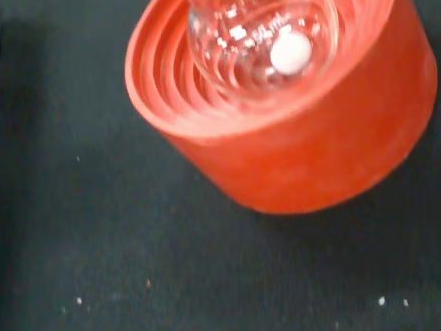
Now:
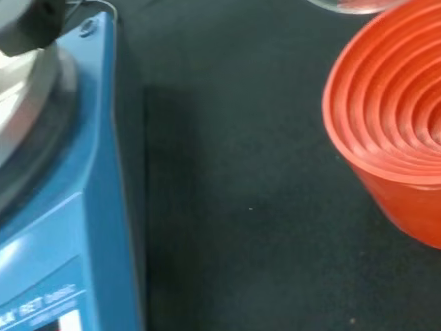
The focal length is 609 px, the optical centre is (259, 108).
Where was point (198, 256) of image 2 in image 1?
[16, 208]
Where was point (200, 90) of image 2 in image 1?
[56, 27]
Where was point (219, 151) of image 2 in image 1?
[61, 95]
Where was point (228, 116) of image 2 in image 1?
[77, 57]
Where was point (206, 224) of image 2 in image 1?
[31, 174]
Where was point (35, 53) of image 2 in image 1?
out of view
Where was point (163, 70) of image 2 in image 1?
[25, 4]
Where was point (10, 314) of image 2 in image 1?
out of view
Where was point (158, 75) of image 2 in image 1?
[19, 9]
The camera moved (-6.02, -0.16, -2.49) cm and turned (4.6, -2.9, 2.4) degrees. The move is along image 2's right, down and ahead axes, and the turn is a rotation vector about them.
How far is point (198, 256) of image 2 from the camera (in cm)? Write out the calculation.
Same point in image 1: (16, 208)
Lens distortion: small
With the camera's turn undone = (16, 208) rotated by (-4.6, 2.9, -2.4) degrees = (53, 266)
Shift in x = 53 - 198 = -145 px
Pixels from centre = 53 - 259 = -206 px
Depth = (focal length * move right - pixels from centre * move ahead) / shift = (609 * (-6.02) - (-206) * (-2.49)) / (-145) = (-3666.18 - 512.94) / (-145) = -4179.12 / (-145) = 28.8 cm
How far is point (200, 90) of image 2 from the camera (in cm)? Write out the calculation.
Same point in image 1: (56, 27)
Lens distortion: small
With the camera's turn undone = (56, 27) rotated by (-4.6, 2.9, -2.4) degrees = (89, 85)
Shift in x = 89 - 200 = -111 px
Pixels from centre = 89 - 259 = -170 px
Depth = (focal length * move right - pixels from centre * move ahead) / shift = (609 * (-6.02) - (-170) * (-2.49)) / (-111) = (-3666.18 - 423.3) / (-111) = -4089.48 / (-111) = 36.8 cm
